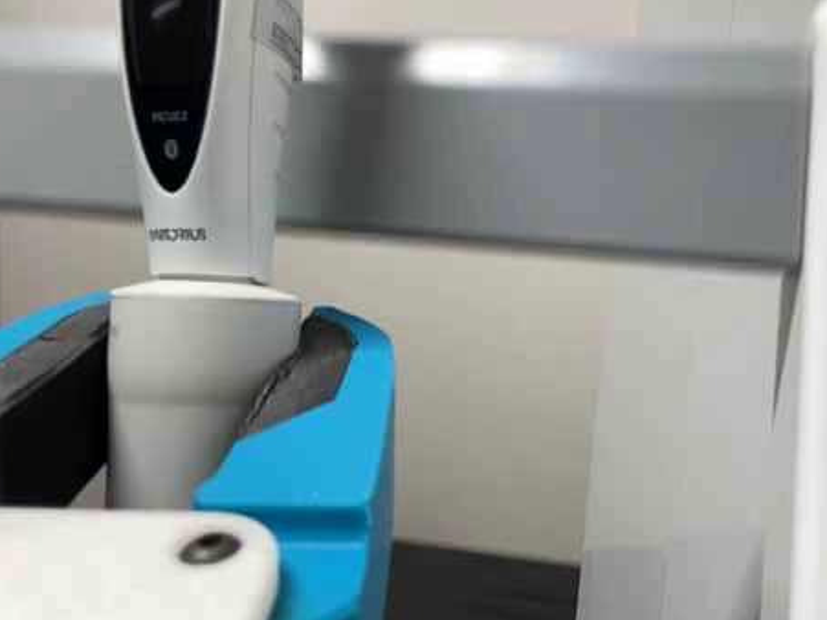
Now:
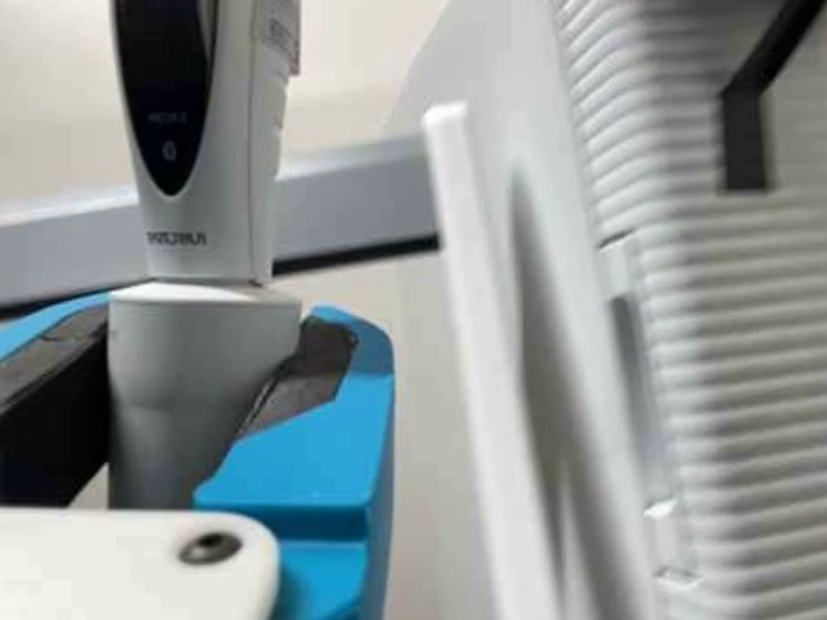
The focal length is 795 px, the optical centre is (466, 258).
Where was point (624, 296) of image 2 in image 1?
out of view
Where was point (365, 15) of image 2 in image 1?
out of view
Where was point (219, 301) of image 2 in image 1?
moved
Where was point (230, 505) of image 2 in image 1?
on the gripper
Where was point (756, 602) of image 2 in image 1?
out of view
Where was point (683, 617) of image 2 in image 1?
out of view
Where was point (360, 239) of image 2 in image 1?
[636, 236]
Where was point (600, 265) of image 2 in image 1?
out of view
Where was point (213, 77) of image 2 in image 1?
moved
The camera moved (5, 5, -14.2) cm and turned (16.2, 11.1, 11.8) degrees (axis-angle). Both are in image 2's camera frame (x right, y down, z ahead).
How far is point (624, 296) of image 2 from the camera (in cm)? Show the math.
In image 1: out of view, so can't triangulate
Estimated depth: about 26.6 cm
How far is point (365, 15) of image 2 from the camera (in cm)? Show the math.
In image 1: out of view, so can't triangulate
Estimated depth: about 107.4 cm
